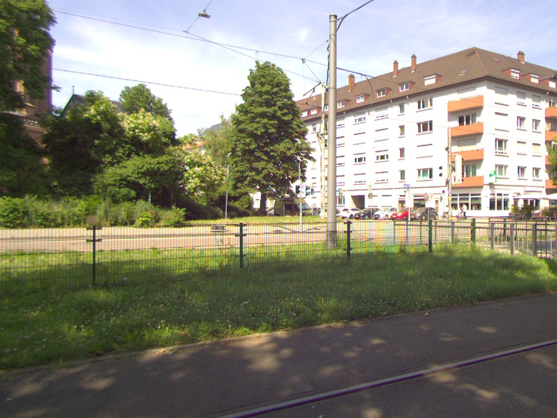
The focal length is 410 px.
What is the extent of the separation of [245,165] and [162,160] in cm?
1551

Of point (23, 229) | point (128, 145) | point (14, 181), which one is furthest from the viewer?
point (128, 145)

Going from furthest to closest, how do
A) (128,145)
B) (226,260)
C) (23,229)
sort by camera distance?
(128,145)
(23,229)
(226,260)

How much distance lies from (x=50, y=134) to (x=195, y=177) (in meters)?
13.2

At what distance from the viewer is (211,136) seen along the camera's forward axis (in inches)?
2248

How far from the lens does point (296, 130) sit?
45.3 meters

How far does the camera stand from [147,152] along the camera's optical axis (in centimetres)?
3184

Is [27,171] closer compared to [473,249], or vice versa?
[473,249]

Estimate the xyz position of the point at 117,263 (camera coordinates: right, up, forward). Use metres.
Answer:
(-3.68, -1.21, 10.04)

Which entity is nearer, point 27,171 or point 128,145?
point 27,171

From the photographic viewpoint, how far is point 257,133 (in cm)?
4252

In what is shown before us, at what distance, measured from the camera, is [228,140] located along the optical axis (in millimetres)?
44751

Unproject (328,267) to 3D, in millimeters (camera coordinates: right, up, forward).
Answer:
(1078, -1207, 8743)

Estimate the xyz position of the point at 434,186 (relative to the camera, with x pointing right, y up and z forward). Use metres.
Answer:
(19.24, 2.63, 48.74)

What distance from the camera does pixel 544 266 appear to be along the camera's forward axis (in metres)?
8.26

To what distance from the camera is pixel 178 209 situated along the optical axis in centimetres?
2950

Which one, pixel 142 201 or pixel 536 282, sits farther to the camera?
pixel 142 201

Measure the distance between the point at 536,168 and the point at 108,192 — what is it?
156 ft

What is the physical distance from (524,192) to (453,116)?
38.1ft

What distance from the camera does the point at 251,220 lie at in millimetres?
31872

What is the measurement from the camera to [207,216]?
3401 cm

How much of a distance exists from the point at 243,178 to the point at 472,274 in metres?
36.3

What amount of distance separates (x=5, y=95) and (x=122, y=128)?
7.48 metres
